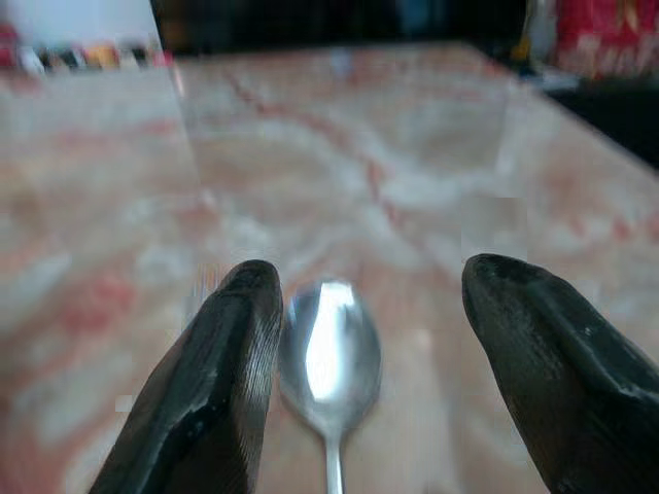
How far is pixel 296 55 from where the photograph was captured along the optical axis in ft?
2.359

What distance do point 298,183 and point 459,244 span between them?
0.126 m

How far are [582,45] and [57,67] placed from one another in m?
1.509

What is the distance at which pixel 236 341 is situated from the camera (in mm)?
66

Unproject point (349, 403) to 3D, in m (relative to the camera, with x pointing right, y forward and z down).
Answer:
(0.007, 0.138, 0.054)

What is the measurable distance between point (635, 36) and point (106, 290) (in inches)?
51.83

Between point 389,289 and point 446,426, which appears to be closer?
point 446,426

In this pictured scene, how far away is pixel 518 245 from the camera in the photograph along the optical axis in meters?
0.220

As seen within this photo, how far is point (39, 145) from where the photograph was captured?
0.409 meters

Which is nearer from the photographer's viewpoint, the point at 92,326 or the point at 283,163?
the point at 92,326

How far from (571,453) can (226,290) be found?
0.065m

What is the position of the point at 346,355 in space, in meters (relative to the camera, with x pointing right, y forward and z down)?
(0.006, 0.147, 0.040)

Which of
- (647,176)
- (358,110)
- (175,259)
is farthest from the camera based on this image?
(358,110)

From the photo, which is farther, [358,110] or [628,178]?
[358,110]

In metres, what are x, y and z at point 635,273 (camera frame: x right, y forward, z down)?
(0.146, 0.197, 0.015)

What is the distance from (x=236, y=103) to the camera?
483 millimetres

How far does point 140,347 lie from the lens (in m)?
0.178

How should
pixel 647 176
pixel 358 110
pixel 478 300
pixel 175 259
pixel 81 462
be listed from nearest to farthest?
pixel 478 300 < pixel 81 462 < pixel 175 259 < pixel 647 176 < pixel 358 110

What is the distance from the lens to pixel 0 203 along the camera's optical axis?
30.7 cm

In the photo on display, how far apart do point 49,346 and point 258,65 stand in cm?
59.9

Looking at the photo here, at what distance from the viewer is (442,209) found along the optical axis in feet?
0.836

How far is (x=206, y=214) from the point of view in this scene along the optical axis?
0.885ft

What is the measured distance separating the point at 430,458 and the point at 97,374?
0.433 feet
